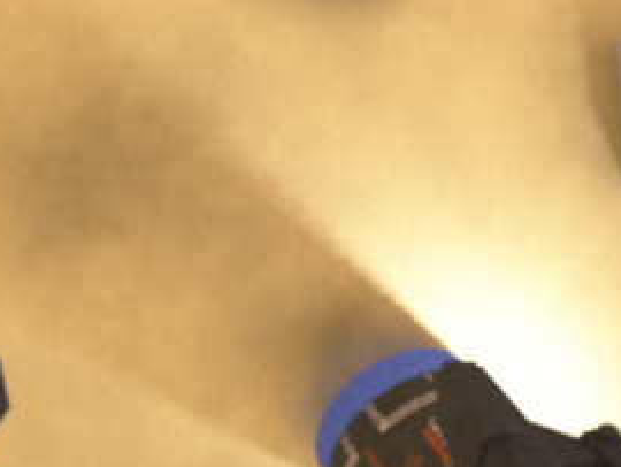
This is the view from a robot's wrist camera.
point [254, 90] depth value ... 150 mm
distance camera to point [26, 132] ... 134 mm
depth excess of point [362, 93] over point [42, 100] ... 27 mm
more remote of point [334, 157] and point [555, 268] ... Point [555, 268]
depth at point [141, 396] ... 170 mm
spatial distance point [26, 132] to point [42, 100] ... 10 mm
